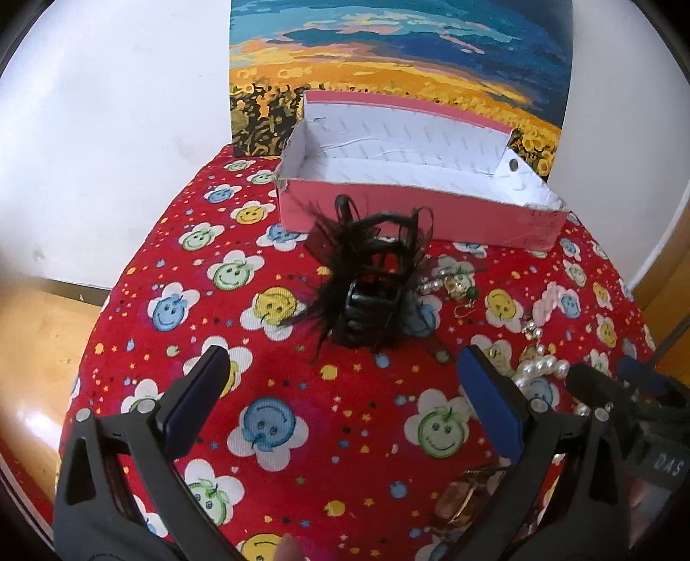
**Let me know the depth of the surface at (212,315).**
15.1cm

**Let me know the depth of the open pink box at pixel (460,217).**
18.8cm

**Let me know the depth of the surface at (224,149).**
34.5cm

**Let me know the depth of the sunflower painting at pixel (401,74).**
24.7cm

**Let me know the depth of the surface at (280,285).**
17.0cm

**Let me know the depth of the surface at (394,127).**
28.4cm

